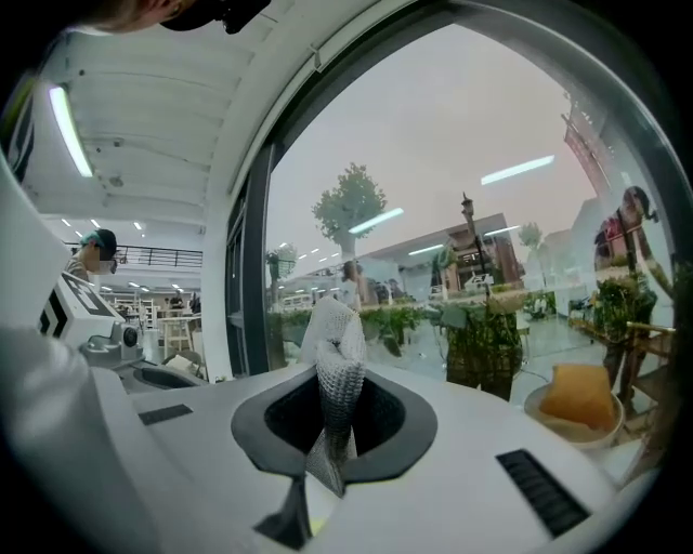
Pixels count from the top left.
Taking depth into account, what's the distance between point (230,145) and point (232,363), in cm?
212.2cm.
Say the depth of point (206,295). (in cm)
132.7cm.
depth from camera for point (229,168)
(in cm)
131.2cm.
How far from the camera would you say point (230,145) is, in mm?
1082mm.
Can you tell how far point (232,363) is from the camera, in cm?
135.5cm.
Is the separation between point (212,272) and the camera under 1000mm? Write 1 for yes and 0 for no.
0
